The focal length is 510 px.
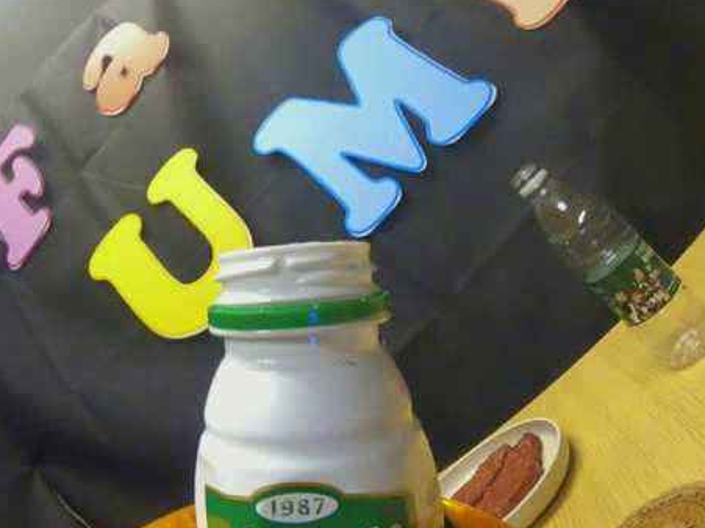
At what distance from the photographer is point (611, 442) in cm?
29.8

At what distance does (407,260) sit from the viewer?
748 millimetres

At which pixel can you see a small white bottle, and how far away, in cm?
(314, 500), 8.4 cm

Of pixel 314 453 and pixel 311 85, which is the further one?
pixel 311 85

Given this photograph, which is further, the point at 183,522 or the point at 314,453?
the point at 183,522

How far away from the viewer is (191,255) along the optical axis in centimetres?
85.1

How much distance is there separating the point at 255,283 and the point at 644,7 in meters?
0.964

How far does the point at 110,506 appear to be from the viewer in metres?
0.776

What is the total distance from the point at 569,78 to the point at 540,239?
0.316m

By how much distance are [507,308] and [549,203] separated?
38.3cm

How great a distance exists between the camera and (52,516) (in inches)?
28.59

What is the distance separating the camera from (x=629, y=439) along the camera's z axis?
0.285 meters

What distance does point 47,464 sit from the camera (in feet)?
2.648

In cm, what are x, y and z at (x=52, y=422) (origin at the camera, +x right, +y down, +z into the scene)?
(-57.4, 33.8, 81.6)

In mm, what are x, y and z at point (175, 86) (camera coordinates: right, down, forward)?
(-348, -414, 932)

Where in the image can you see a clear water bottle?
[616, 266]

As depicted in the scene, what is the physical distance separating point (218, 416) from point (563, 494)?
11.31 inches

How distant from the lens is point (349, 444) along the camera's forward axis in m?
0.089

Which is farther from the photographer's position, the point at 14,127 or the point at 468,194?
the point at 14,127
